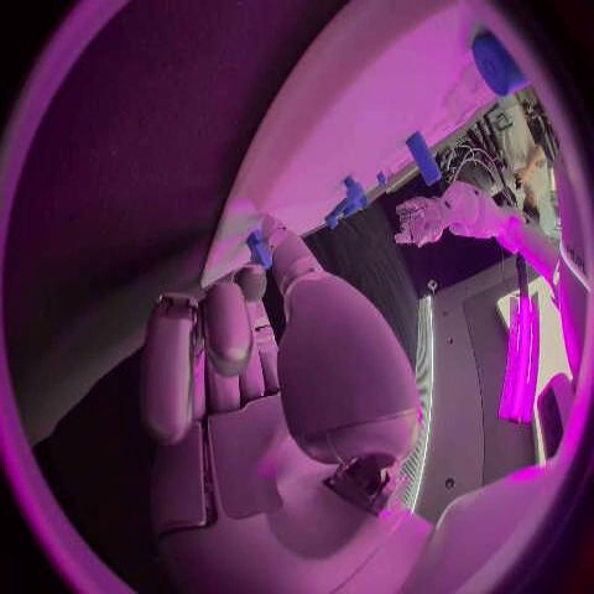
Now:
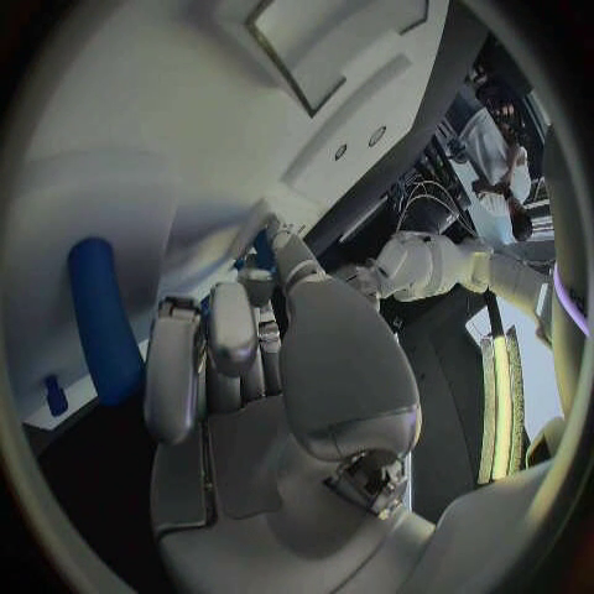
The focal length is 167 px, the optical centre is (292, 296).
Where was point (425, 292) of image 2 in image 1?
[471, 231]
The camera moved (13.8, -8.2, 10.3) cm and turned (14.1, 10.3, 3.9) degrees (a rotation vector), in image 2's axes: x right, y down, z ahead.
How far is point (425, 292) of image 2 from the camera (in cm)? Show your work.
Same point in image 1: (471, 231)
Lens distortion: too large to triangulate
Depth ≈ 27.1 cm
